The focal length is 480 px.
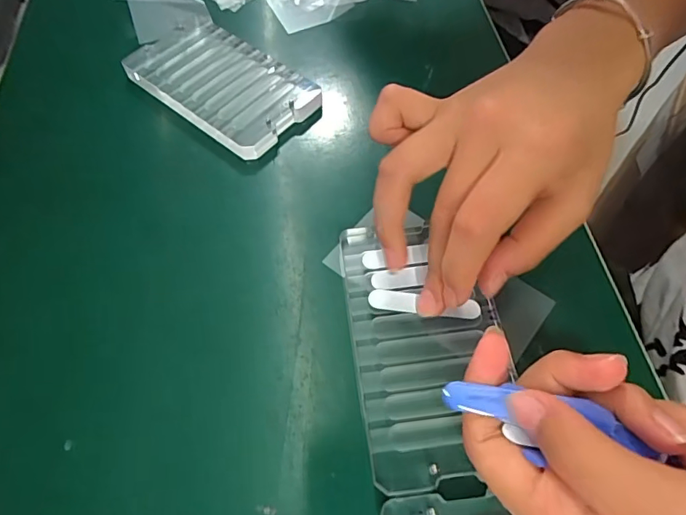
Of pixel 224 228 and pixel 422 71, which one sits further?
pixel 422 71

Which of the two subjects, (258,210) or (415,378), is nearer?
(415,378)

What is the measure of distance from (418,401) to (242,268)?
0.111 m

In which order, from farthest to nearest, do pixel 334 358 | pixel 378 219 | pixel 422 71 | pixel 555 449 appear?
pixel 422 71 → pixel 334 358 → pixel 378 219 → pixel 555 449

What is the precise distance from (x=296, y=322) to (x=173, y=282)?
0.226 ft

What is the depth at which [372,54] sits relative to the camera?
0.329 m

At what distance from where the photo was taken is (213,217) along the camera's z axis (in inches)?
10.43

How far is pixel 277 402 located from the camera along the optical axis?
0.711 feet

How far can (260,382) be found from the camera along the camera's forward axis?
221 millimetres

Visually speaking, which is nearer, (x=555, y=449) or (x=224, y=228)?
(x=555, y=449)

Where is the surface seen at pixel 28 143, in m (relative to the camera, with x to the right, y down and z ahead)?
(-0.202, -0.073, 0.302)

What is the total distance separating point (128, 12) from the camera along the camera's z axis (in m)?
0.361

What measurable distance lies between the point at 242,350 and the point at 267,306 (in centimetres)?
2.5

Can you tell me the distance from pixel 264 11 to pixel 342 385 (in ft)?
0.940

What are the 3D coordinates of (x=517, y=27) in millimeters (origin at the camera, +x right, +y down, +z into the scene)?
(203, -266, 549)

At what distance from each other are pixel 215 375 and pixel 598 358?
0.160 m

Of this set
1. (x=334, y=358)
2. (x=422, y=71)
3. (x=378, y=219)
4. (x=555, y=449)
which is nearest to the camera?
(x=555, y=449)

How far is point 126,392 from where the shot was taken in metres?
0.223

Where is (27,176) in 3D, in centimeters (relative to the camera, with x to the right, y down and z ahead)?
(-19.2, -4.9, 28.7)

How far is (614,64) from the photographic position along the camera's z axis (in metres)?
0.218

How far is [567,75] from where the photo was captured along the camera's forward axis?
21.0 cm

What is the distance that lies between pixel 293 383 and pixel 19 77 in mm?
289

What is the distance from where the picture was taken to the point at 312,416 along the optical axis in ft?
0.700
